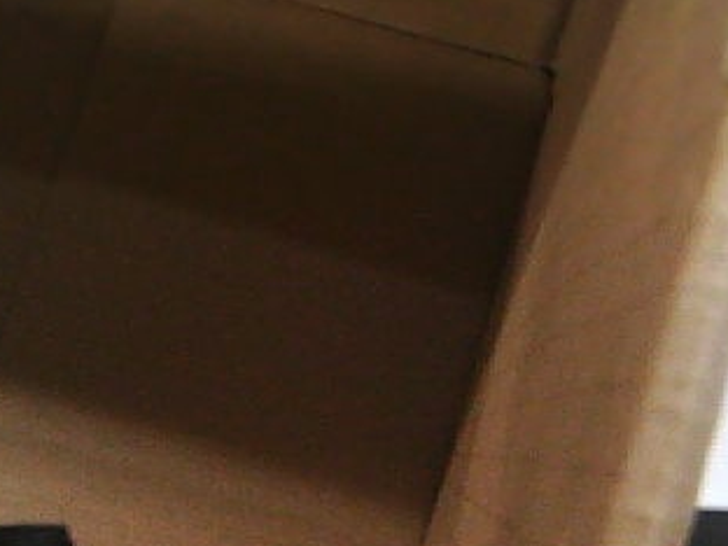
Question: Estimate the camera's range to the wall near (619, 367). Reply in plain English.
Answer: Maybe 8.8 centimeters.

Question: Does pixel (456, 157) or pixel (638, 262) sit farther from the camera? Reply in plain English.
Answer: The farther one is pixel (456, 157).

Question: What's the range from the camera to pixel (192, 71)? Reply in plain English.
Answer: 34.3 centimeters, roughly.

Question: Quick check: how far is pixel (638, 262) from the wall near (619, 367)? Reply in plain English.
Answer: Close to 0.9 centimeters.

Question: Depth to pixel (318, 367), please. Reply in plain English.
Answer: I'd estimate 32.5 centimeters.

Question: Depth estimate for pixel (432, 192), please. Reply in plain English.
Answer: Looks like 33.2 centimeters.

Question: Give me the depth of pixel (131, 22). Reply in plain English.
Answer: Somewhere near 34.7 centimeters.

